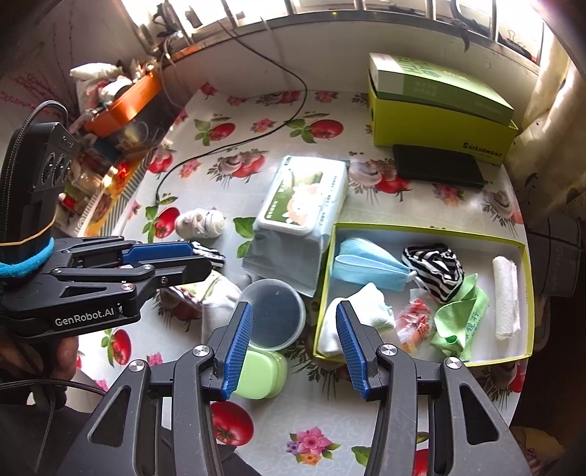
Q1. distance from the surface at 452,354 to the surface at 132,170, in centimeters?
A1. Approx. 81.3 cm

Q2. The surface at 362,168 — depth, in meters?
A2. Approx. 0.328 m

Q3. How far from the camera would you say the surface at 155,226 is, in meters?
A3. Approx. 0.385 m

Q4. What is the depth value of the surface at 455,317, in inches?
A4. Approx. 6.8 in

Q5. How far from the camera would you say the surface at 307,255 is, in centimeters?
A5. Approx. 23.4 cm

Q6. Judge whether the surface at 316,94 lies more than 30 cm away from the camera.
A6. Yes

